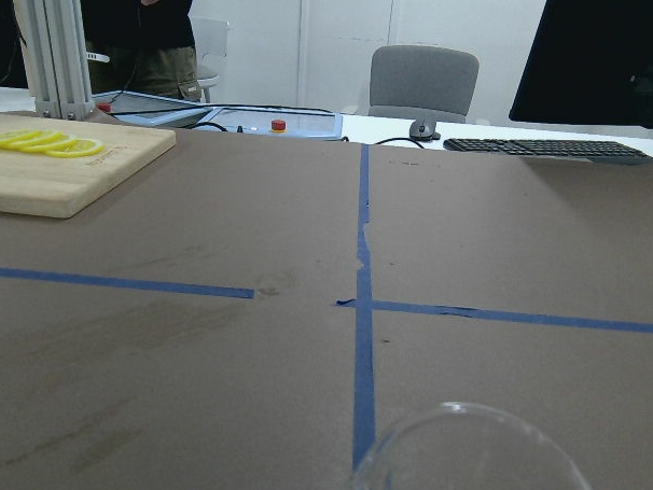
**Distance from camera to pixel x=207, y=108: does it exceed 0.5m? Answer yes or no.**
Yes

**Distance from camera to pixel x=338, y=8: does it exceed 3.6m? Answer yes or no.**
No

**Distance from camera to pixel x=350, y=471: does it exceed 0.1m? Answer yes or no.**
Yes

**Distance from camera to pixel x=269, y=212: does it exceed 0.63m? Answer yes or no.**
No

